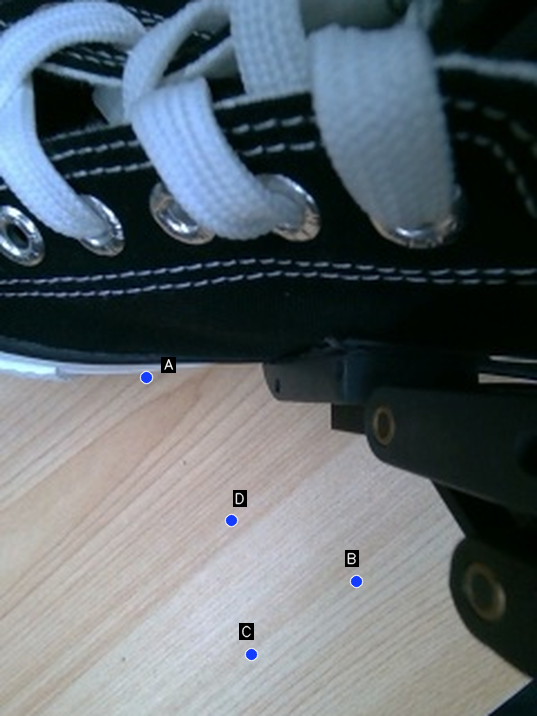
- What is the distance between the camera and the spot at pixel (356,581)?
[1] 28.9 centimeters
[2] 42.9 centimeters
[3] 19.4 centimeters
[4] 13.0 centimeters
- [4] 13.0 centimeters
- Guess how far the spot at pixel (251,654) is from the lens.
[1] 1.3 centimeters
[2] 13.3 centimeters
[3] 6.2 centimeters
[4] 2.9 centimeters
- [2] 13.3 centimeters
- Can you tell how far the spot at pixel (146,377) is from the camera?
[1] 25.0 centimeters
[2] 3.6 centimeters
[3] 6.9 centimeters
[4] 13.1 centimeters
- [4] 13.1 centimeters
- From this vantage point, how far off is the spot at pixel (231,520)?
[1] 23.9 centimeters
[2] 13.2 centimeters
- [2] 13.2 centimeters
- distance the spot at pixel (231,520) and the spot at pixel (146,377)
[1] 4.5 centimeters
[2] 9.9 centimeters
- [1] 4.5 centimeters
